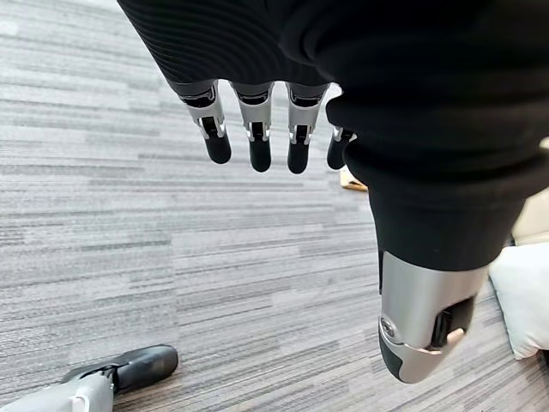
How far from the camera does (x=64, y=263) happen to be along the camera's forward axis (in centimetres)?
51.6

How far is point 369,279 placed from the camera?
808mm

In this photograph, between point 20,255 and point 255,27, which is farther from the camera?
point 20,255

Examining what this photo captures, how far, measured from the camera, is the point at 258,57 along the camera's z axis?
7.6 cm

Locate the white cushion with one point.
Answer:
[525,297]

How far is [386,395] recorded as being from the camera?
2.371 ft

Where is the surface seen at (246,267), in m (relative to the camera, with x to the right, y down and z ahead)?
(-0.084, 0.113, 0.654)

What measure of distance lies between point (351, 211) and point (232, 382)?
57.4cm

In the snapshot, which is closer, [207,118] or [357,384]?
[207,118]

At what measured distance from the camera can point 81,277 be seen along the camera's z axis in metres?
0.52

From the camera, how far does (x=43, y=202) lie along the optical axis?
530 mm

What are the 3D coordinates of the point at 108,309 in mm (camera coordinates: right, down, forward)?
(-335, 171, 522)

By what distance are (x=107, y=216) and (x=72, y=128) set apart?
218 mm

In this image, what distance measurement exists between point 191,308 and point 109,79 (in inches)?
23.11

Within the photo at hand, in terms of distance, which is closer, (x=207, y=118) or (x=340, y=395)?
(x=207, y=118)

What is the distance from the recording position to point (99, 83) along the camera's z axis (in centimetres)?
64.4

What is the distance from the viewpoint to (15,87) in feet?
1.86

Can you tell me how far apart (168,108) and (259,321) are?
582 millimetres
